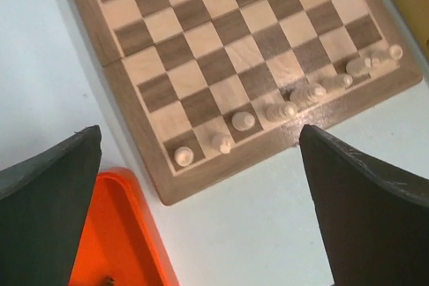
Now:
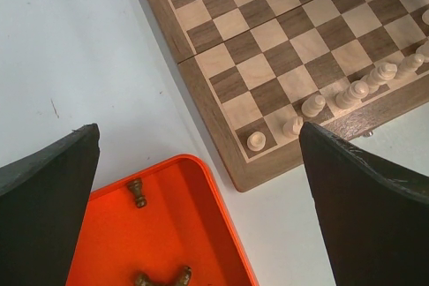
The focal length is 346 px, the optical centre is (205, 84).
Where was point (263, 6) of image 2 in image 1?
[199, 7]
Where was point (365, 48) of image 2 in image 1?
[299, 59]
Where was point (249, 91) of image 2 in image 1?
[179, 100]
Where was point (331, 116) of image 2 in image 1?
[260, 129]
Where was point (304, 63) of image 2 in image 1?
[237, 73]
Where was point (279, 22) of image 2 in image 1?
[214, 26]
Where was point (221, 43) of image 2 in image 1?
[151, 46]
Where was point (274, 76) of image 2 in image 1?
[206, 85]
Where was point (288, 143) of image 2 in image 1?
[216, 156]
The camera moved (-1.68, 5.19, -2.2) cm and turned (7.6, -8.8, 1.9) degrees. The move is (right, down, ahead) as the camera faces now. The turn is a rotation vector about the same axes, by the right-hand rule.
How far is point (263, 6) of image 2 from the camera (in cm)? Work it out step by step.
Match in image 1: (199, 7)
Lens distortion: small
With the camera's turn undone = (199, 7) rotated by (-7.6, 8.8, -1.9) degrees = (250, 53)
Disparity in y = 53 − 6 = 47 px
Pixels from centre = 53 − 84 = -31 px
Depth = (focal length × move down − pixels from centre × move ahead) / disparity = (346 × 5.19 − (-31) × (-2.2)) / 47 = (1795.74 − 68.2) / 47 = 1727.54 / 47 = 36.8 cm
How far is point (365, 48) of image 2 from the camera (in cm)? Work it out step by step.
Match in image 1: (299, 59)
Lens distortion: small
With the camera's turn undone = (299, 59) rotated by (-7.6, 8.8, -1.9) degrees = (359, 101)
Disparity in y = 101 − 48 = 53 px
Pixels from centre = 101 − 84 = 17 px
Depth = (focal length × move down − pixels from centre × move ahead) / disparity = (346 × 5.19 − 17 × (-2.2)) / 53 = (1795.74 − (-37.4)) / 53 = 1833.14 / 53 = 34.6 cm
